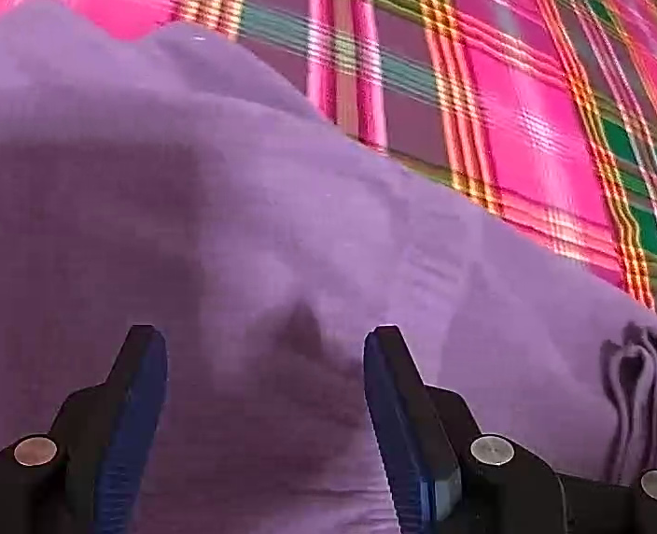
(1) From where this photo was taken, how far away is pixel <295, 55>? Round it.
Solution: 25 centimetres.
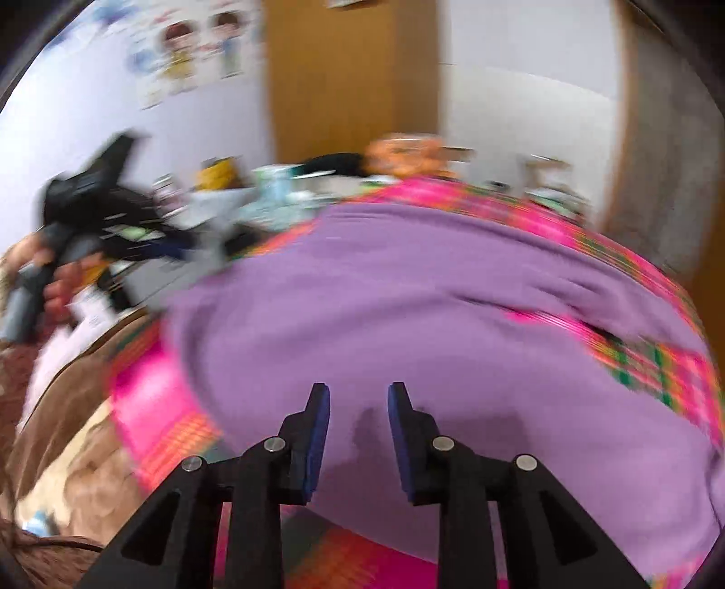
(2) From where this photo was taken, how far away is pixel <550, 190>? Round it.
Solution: 95 centimetres.
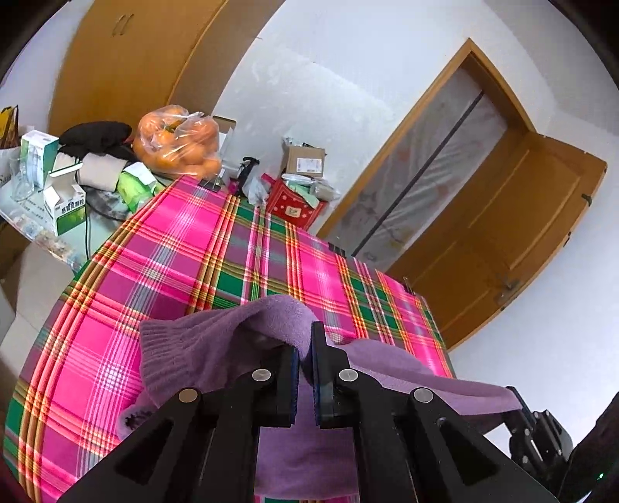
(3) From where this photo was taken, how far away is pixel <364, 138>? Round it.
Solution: 120 centimetres.
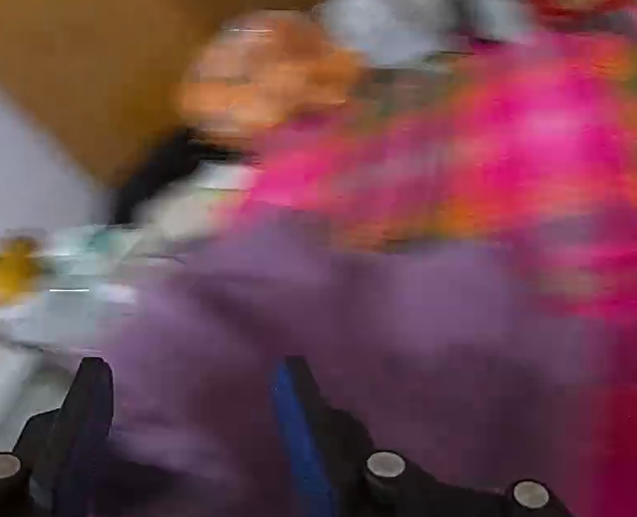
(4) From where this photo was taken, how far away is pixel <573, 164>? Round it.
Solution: 26 centimetres.
